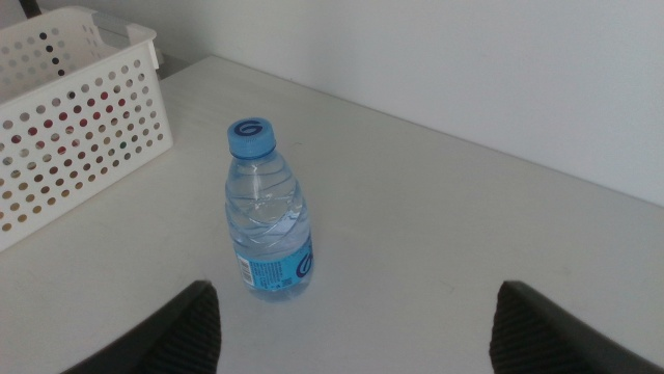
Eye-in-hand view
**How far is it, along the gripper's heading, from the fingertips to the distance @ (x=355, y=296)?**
24.7 centimeters

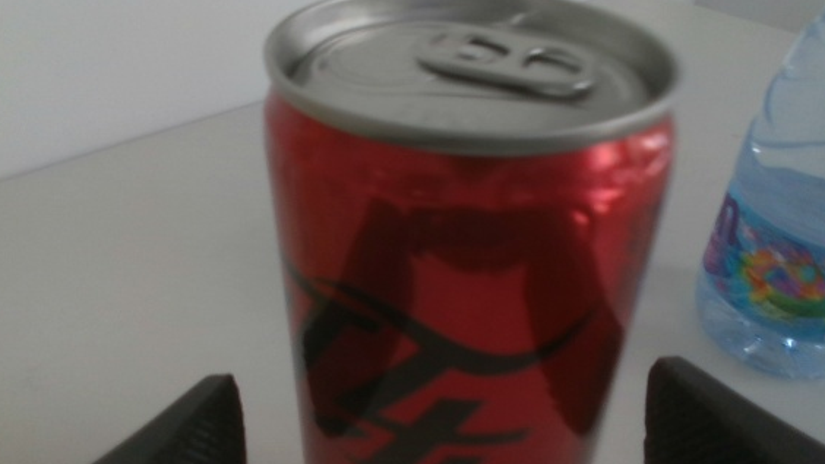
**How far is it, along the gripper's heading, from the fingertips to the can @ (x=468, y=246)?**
2.8 centimeters

